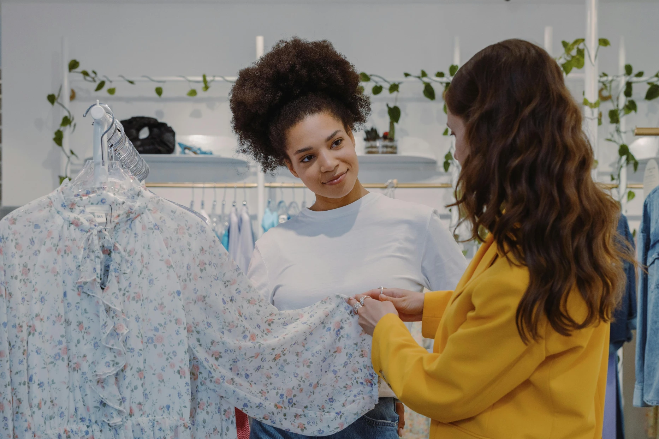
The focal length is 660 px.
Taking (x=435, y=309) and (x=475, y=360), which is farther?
(x=435, y=309)

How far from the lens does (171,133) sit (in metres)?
4.34

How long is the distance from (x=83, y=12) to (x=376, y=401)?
4.05m

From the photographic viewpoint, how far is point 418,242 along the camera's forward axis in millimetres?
1682

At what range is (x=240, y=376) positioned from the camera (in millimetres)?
1572

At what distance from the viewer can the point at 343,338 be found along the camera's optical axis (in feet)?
5.33

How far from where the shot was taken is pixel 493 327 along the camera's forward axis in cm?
107

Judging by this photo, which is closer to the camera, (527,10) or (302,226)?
(302,226)

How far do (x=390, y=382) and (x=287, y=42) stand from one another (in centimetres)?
113

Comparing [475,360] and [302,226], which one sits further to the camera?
[302,226]

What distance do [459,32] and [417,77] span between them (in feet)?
2.27

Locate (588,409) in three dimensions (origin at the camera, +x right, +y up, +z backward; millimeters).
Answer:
(437, -321, -1131)

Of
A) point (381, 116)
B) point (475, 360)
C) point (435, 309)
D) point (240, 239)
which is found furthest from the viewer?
point (381, 116)

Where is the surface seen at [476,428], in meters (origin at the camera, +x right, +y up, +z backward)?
(0.26, -0.36, -1.16)

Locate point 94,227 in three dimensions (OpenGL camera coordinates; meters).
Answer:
(-0.52, -0.02, -1.43)

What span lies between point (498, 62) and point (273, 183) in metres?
3.39

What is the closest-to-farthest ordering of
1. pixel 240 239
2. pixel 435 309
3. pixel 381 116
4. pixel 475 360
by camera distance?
pixel 475 360
pixel 435 309
pixel 240 239
pixel 381 116

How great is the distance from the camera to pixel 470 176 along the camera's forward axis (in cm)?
113

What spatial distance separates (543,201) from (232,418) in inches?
35.9

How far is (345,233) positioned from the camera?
171 centimetres

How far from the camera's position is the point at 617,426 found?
3378mm

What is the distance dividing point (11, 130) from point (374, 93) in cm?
257

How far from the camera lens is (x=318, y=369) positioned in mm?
1631
